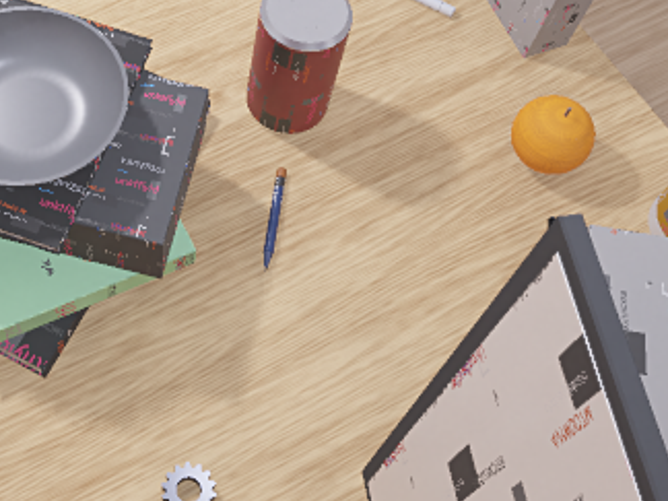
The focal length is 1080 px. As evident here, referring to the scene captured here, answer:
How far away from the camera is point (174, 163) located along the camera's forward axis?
2.353 feet

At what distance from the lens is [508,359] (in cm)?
40.7

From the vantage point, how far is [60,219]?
2.218 ft

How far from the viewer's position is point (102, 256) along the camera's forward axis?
72.8 centimetres

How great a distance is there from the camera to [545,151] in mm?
835

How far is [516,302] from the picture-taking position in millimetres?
392

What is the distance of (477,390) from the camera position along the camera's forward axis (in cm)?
44.3

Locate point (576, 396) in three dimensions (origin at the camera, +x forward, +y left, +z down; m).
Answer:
(0.356, -0.074, 0.045)

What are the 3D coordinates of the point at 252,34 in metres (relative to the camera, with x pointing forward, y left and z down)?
(0.891, 0.067, -0.180)

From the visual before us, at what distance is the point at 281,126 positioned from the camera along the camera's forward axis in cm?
84.2

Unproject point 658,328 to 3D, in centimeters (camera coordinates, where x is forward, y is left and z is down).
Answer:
(61.8, -17.1, 4.0)

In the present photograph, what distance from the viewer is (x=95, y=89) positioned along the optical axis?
0.709 meters
